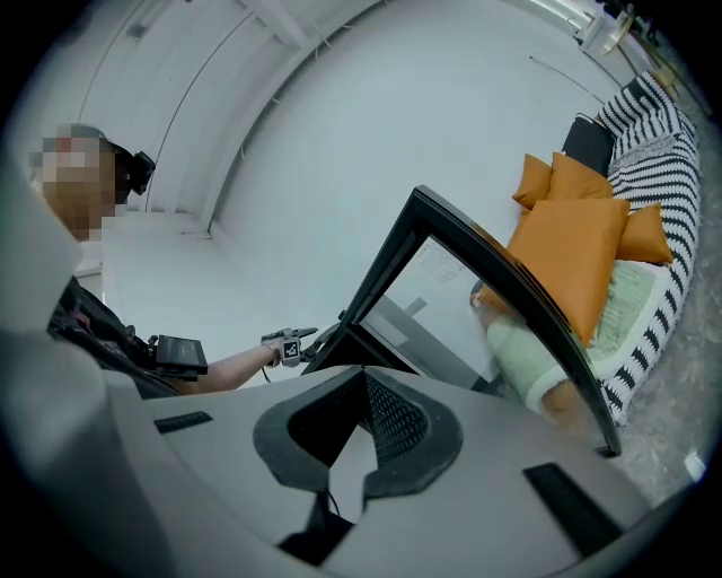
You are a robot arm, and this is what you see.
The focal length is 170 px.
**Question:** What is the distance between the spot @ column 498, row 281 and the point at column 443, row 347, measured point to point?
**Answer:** About 0.215 meters.

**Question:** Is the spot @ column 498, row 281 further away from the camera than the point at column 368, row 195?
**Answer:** no

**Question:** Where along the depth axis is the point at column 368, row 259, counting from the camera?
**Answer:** About 1.021 meters from the camera.

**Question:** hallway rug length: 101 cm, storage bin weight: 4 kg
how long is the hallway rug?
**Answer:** 101 cm

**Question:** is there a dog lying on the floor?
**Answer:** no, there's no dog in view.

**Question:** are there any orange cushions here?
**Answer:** yes, several of them

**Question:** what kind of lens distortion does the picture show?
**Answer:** it has a strong fisheye look, with curved lines and dark corners.

